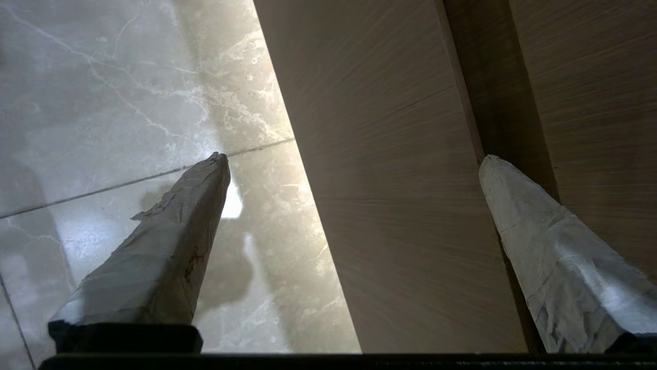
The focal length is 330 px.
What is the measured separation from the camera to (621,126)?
0.307 ft

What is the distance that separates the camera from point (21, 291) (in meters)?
0.47

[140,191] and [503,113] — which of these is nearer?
[503,113]

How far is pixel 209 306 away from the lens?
55.1 centimetres

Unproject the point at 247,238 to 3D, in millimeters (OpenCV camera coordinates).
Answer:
(-142, 89, 576)

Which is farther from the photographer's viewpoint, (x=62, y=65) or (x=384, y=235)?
(x=62, y=65)

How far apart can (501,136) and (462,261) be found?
74mm

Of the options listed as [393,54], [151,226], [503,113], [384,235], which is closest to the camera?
[151,226]

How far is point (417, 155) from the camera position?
184 mm

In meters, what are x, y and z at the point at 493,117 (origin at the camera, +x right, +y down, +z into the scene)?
(0.068, -0.028, 0.135)

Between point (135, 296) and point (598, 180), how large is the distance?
0.437 ft

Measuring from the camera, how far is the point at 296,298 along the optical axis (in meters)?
0.60

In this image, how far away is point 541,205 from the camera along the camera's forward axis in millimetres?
88

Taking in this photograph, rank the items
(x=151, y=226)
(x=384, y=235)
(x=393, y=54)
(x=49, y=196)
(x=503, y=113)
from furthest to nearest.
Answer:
(x=49, y=196), (x=384, y=235), (x=393, y=54), (x=503, y=113), (x=151, y=226)

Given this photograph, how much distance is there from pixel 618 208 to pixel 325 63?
0.669 ft

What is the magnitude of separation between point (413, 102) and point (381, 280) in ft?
0.55

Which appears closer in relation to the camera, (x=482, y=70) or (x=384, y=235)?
(x=482, y=70)

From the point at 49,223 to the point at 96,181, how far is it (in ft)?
0.28

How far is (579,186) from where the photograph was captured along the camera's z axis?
11.0cm

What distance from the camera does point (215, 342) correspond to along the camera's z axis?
0.55 m

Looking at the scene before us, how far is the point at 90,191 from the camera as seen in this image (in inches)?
19.67

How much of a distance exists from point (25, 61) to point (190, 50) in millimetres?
227

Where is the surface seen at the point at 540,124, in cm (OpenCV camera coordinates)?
(7.5, -2.2, 11.6)
